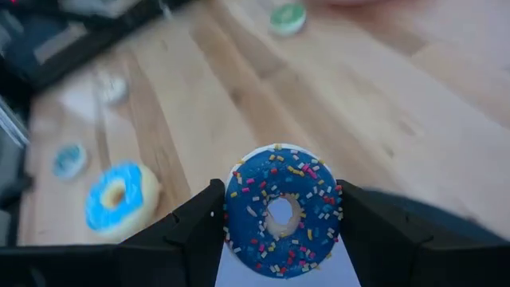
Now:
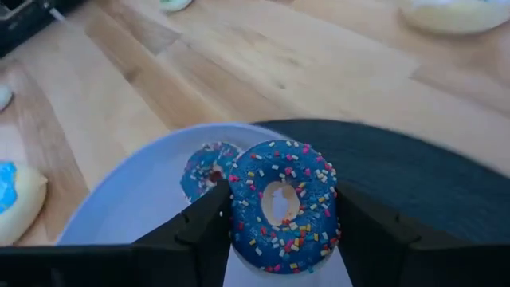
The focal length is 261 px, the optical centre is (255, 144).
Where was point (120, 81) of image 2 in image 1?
[225, 100]
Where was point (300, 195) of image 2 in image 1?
moved
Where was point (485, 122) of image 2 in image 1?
out of view
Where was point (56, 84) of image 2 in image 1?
[165, 87]
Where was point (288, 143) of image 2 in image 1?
moved
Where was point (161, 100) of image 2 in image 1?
[265, 132]
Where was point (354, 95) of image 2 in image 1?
[469, 183]
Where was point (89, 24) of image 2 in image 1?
[196, 28]
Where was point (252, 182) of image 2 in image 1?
moved
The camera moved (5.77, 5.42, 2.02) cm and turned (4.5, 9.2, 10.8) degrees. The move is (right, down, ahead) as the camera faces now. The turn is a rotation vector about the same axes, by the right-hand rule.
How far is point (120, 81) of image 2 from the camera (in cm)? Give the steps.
In image 1: (225, 100)
Lens distortion: small
With the camera's turn undone = (225, 100) rotated by (-4.5, -9.2, -10.8) degrees = (176, 130)
Disparity in x = 176 - 120 = 56 px
Pixels from centre = 176 - 255 = -79 px
Depth = (focal length * move right - pixels from centre * move ahead) / disparity = (261 * 5.77 - (-79) * 2.02) / 56 = (1505.97 - (-159.58)) / 56 = 1665.55 / 56 = 29.7 cm
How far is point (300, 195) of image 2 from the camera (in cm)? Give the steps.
In image 1: it moved, so can't triangulate
Depth ≈ 8.8 cm
